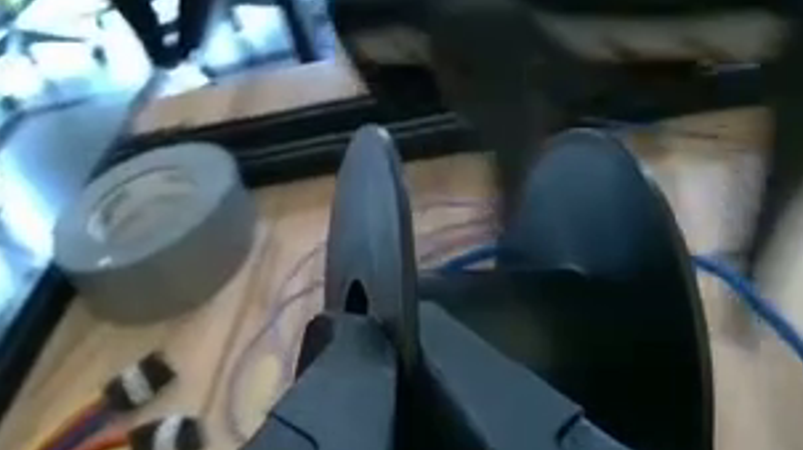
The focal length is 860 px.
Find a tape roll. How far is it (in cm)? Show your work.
Position in the image: (160, 225)
Endpoints: (72, 278), (246, 191)
Apparent size = sqrt((246 - 72)^2 + (278 - 191)^2) = 195 px
Physical size: about 12.7 cm
Distance from the camera = focal length * physical size / apparent size = 860 * 12.7 / 195 = 56.0 cm
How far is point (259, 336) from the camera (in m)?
0.517
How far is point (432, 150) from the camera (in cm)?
60.5
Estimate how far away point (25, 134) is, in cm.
325.0
